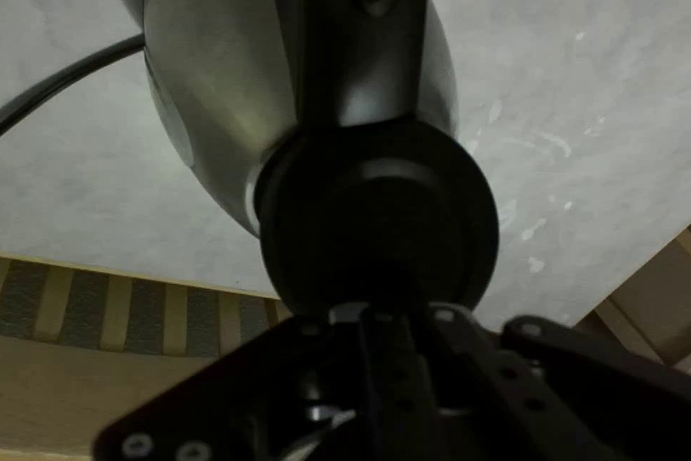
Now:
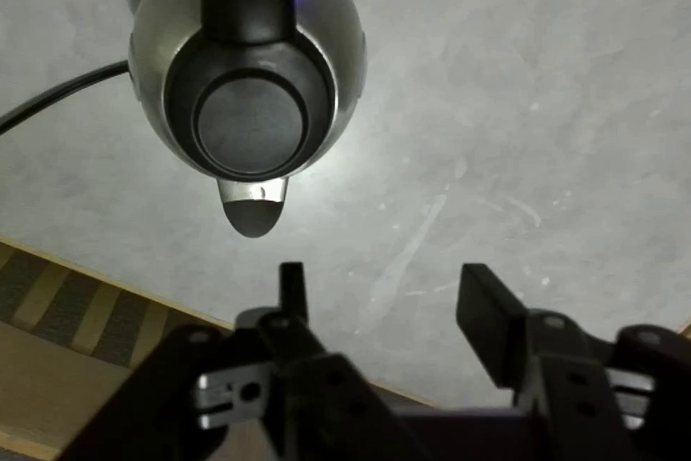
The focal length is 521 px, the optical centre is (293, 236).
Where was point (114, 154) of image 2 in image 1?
[114, 151]
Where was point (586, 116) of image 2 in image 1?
[632, 39]
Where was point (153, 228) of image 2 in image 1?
[167, 218]
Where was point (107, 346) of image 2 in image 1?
[136, 338]
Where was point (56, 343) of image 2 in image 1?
[86, 347]
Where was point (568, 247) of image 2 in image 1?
[594, 170]
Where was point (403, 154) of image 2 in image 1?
hidden
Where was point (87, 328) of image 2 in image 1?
[112, 323]
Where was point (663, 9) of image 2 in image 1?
out of view
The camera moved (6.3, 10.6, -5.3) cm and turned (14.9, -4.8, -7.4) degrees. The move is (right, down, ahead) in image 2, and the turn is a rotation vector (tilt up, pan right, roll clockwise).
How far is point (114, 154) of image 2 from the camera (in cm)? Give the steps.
Same point in image 1: (114, 151)
Lens distortion: small
With the camera's turn undone = (114, 151) rotated by (-14.9, 4.8, 7.4) degrees = (167, 269)
Disparity in y = 269 - 154 = 115 px
Pixels from centre = 269 - 236 = 33 px
Depth = (focal length * move down - pixels from centre * move ahead) / disparity = (521 * 10.6 - 33 * (-5.3)) / 115 = (5522.6 - (-174.9)) / 115 = 5697.5 / 115 = 49.5 cm
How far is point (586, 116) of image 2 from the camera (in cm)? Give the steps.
Same point in image 1: (632, 39)
Lens distortion: small
With the camera's turn undone = (632, 39) rotated by (-14.9, 4.8, 7.4) degrees = (692, 223)
Disparity in y = 223 - 116 = 107 px
Pixels from centre = 223 - 236 = -13 px
Depth = (focal length * move down - pixels from centre * move ahead) / disparity = (521 * 10.6 - (-13) * (-5.3)) / 107 = (5522.6 - 68.9) / 107 = 5453.7 / 107 = 51.0 cm
